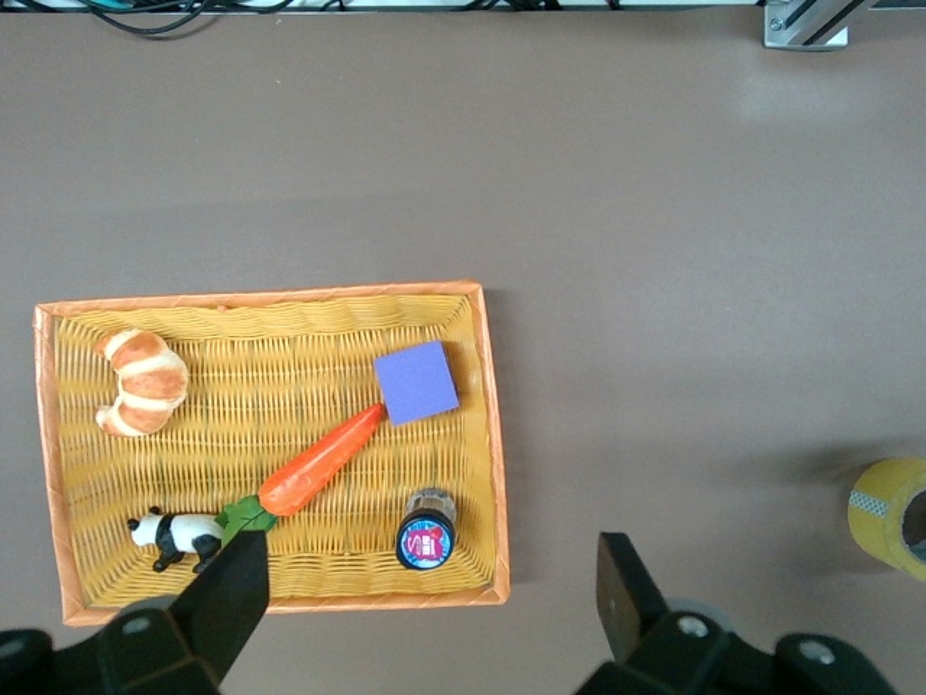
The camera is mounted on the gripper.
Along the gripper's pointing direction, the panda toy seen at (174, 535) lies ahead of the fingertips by 13.2 in.
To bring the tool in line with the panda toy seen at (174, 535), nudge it left.
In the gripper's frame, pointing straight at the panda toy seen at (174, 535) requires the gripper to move down.
